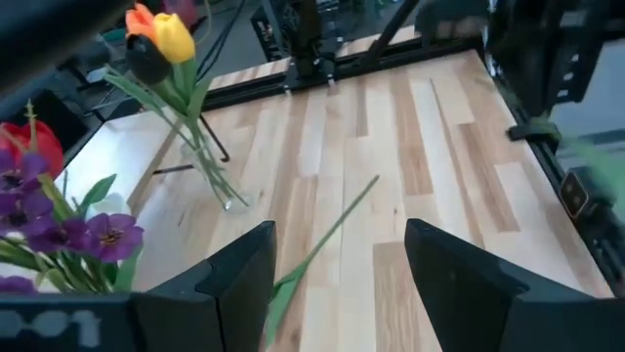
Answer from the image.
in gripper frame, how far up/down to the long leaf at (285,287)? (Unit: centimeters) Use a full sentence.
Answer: For the arm to point straight at the long leaf at (285,287), its up/down shift in the gripper's frame is 22.2 centimeters down.
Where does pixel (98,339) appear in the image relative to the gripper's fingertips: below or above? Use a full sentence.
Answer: In the image, pixel (98,339) is below the gripper's fingertips.
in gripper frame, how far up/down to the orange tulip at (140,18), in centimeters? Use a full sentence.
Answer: The gripper's vertical error to the orange tulip at (140,18), expressed in its own frame, is 10.0 centimeters up.
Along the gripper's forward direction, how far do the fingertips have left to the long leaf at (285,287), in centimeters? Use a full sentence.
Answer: Ignoring sideways offset, the long leaf at (285,287) is ahead of the fingertips along the approach axis by 24.7 centimeters.
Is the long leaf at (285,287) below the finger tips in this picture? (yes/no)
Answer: Yes.
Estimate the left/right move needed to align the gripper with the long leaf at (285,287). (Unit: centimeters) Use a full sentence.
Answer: Taken left-right from the claw, the long leaf at (285,287) is located 4.9 centimeters left.
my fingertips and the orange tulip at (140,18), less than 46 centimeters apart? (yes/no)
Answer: Yes.
